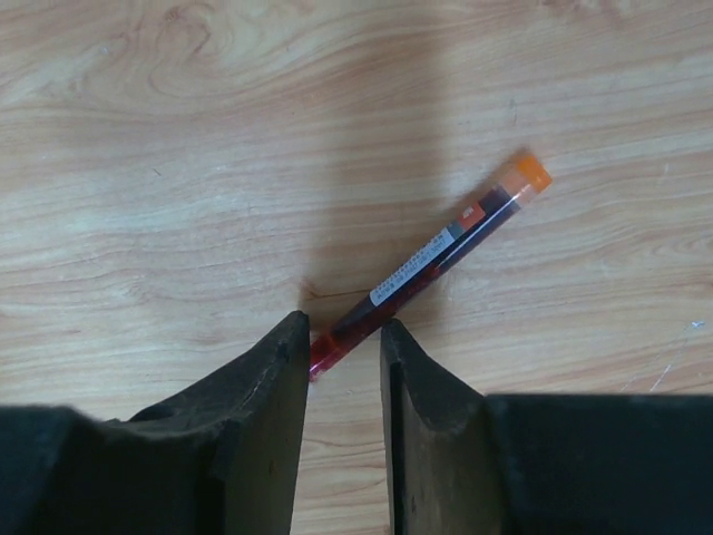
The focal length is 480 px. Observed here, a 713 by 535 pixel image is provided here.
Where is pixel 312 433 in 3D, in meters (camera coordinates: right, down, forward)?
(-0.016, 0.059, 0.171)

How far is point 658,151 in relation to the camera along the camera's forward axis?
0.403ft

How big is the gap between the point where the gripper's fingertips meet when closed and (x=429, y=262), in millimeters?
34

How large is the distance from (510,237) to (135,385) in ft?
0.442

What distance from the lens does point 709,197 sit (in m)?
0.127

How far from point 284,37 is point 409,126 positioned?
3.8 centimetres

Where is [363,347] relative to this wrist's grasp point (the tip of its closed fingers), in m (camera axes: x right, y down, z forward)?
(0.006, 0.009, 0.005)

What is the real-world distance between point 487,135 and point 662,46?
0.148 ft

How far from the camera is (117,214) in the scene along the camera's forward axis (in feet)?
0.461

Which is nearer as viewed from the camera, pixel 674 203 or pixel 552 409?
pixel 552 409

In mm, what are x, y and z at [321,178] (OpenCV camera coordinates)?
(-10, -24, 132)

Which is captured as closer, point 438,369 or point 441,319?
point 438,369

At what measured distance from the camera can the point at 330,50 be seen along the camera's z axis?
11.8cm

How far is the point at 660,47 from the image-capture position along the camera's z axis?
0.113m

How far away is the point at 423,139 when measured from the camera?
0.413ft

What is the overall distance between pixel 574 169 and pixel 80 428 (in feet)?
0.415

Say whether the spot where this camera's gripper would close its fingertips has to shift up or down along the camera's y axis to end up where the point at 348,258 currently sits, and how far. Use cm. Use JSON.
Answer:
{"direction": "up", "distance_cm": 2.0}

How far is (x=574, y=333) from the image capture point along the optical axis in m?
0.147

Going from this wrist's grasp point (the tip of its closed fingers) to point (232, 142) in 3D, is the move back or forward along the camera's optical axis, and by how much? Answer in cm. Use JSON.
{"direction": "back", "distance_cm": 2.0}

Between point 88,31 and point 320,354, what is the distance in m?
0.109

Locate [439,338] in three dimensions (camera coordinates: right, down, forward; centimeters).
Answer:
(2.6, 2.2, 15.1)

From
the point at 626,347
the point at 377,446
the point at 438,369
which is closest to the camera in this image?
the point at 438,369

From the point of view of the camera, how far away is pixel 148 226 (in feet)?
0.464

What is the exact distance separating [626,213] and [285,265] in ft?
0.321

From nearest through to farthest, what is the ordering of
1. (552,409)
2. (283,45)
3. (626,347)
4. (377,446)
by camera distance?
(552,409) → (283,45) → (626,347) → (377,446)

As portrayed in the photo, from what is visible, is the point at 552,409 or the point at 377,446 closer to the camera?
the point at 552,409

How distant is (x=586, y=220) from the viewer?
0.132 metres
